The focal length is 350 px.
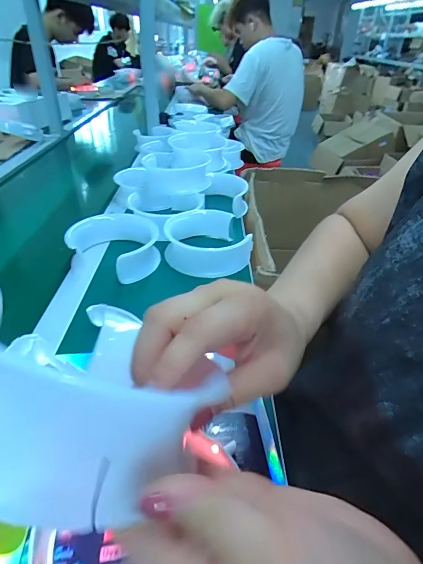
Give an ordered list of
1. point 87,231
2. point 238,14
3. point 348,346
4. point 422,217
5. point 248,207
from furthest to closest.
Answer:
point 238,14 → point 248,207 → point 87,231 → point 348,346 → point 422,217

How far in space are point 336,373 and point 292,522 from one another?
0.132 metres

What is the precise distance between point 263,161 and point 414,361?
6.134 feet

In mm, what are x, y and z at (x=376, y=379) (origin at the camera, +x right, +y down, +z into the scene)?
(95, 56, 202)

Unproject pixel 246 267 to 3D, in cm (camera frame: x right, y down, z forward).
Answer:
(5.9, -2.5, 58.4)

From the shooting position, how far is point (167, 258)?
1.907 ft

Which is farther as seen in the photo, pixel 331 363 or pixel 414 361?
pixel 331 363

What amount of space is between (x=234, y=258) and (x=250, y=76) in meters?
1.372

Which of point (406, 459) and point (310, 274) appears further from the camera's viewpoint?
point (310, 274)

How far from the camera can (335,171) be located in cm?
246.7

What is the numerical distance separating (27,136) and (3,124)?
0.250 ft

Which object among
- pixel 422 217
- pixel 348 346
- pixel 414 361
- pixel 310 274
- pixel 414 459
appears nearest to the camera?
pixel 414 459

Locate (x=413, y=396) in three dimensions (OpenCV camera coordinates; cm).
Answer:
(10.7, 6.0, 18.5)

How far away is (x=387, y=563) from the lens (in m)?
0.129

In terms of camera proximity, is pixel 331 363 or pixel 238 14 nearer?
pixel 331 363

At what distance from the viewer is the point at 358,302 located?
243 millimetres

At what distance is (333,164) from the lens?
2462 millimetres

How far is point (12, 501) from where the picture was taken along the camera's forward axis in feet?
0.378

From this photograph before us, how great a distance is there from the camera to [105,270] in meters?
0.568

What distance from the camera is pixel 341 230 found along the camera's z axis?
368 millimetres

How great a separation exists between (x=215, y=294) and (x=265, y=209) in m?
0.799

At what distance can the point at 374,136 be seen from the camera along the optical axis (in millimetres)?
2493

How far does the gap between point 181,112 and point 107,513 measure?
137.8cm
